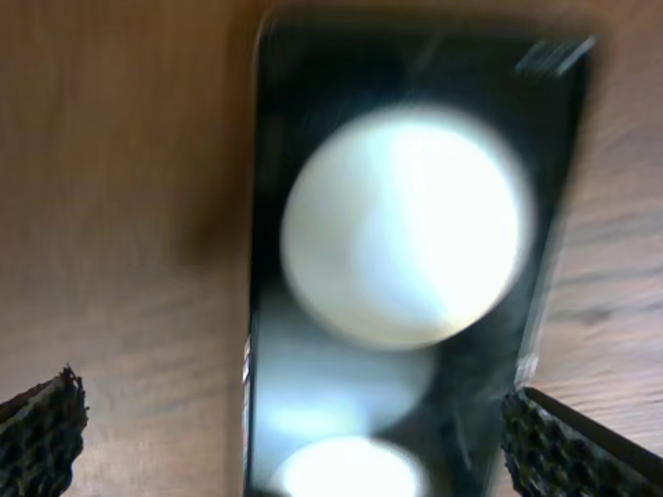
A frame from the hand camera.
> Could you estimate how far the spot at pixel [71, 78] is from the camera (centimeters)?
10.0 centimeters
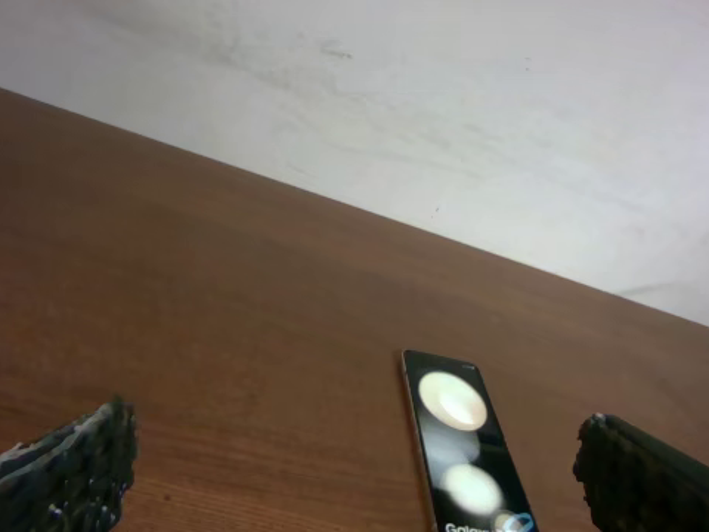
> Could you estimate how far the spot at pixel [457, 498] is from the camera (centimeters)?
29.4 centimeters
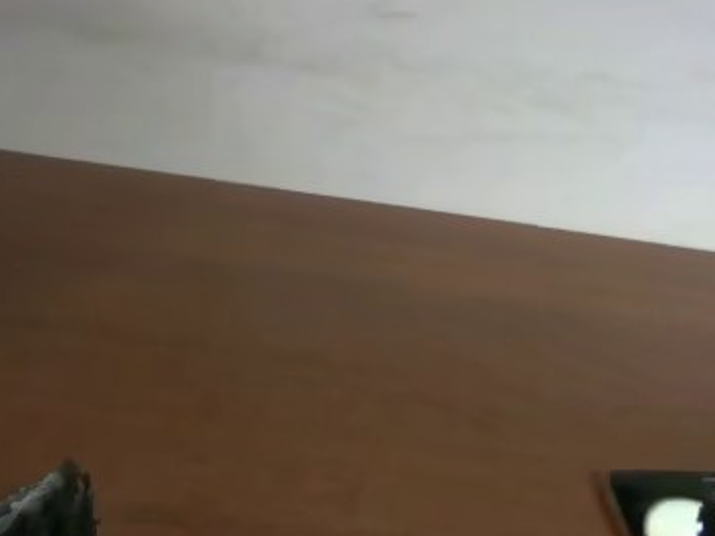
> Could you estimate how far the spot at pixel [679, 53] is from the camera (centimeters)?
53.3 centimeters
